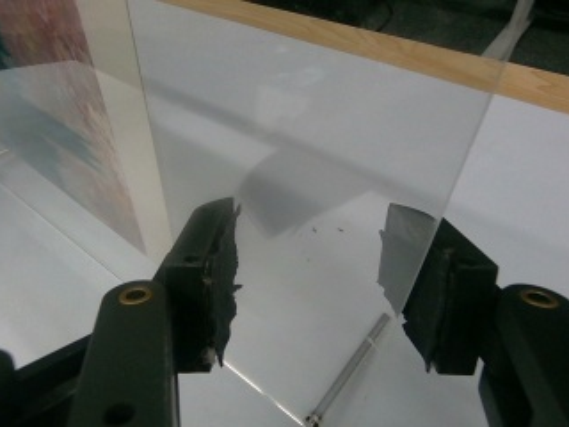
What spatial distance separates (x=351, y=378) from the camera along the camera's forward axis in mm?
187

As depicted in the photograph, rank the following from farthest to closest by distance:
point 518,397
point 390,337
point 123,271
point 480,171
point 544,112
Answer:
point 544,112, point 480,171, point 123,271, point 390,337, point 518,397

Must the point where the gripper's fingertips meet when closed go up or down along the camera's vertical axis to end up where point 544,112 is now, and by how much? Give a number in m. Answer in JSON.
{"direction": "up", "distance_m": 0.080}

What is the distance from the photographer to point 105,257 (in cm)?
24.3

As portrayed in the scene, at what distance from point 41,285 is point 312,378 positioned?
0.174 m

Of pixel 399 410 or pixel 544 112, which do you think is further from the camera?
pixel 544 112

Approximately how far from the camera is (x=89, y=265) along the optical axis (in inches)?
9.42

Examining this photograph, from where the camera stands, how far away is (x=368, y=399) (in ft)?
0.591

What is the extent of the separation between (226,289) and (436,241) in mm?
46

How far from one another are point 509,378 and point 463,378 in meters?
0.134

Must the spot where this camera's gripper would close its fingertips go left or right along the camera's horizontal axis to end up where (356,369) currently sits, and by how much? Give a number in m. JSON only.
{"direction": "right", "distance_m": 0.029}

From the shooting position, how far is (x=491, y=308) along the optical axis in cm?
7.4

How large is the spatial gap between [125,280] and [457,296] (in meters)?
0.204

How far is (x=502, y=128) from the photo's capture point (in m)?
0.282

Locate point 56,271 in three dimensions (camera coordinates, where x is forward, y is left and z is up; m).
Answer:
(0.239, 0.144, -0.037)

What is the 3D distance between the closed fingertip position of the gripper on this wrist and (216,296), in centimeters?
4.1

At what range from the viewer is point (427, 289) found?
81 millimetres

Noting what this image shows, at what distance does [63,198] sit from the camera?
27.8cm

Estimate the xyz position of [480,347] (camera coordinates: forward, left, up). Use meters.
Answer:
(0.077, -0.039, -0.027)

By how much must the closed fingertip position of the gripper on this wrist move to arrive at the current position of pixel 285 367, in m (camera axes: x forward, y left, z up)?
(0.079, 0.005, -0.070)

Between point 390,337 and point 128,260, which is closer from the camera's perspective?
point 390,337

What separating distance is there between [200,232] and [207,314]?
19 millimetres

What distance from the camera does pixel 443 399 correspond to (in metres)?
0.178

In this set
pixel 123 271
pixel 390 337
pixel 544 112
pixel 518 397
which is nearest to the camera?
pixel 518 397

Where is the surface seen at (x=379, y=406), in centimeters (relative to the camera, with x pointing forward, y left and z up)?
(17.8, -4.4, -8.9)

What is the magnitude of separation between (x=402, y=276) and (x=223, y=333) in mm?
41

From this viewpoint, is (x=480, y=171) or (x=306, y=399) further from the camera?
(x=480, y=171)
